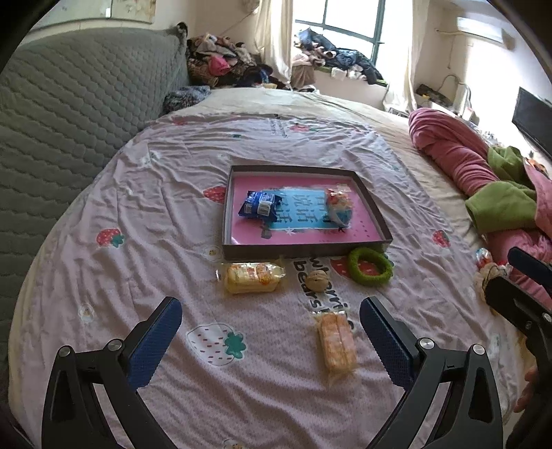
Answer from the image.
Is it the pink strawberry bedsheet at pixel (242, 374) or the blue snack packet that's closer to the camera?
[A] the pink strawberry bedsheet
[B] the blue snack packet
[A] the pink strawberry bedsheet
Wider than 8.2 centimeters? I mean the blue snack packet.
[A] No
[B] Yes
[A] No
